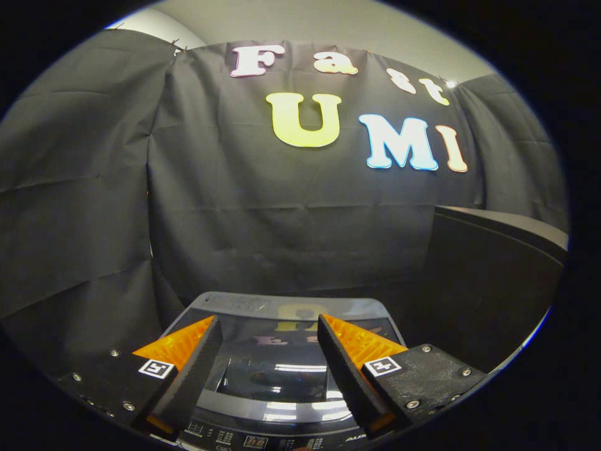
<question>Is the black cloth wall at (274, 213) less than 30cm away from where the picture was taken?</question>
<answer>No</answer>
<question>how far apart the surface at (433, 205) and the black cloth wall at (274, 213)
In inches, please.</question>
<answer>28.6in</answer>
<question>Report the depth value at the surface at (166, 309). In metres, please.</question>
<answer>0.640m</answer>
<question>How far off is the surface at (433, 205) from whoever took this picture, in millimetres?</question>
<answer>809mm</answer>
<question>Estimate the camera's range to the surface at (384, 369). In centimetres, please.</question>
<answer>6.3cm</answer>
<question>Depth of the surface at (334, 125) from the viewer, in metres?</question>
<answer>0.774m</answer>
